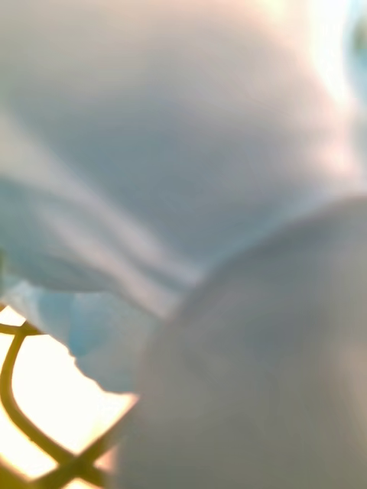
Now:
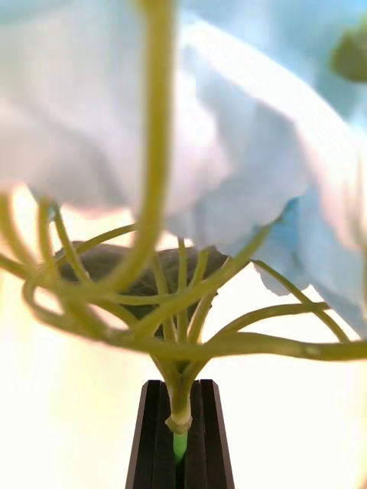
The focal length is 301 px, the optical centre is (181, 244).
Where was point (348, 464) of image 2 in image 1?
out of view
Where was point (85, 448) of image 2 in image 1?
out of view
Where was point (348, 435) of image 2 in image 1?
out of view
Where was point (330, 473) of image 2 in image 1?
out of view
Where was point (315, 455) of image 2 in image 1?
out of view
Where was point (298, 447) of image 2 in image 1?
out of view
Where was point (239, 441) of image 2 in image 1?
out of view
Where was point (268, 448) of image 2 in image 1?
out of view
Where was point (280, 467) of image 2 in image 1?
out of view
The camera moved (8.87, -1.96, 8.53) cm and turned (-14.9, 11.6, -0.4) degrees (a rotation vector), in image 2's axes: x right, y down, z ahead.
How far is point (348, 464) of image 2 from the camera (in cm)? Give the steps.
Match in image 1: out of view, so can't triangulate
Estimated depth ~ 33.8 cm
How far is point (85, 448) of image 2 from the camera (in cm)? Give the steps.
Match in image 1: out of view, so can't triangulate
Estimated depth ~ 30.6 cm
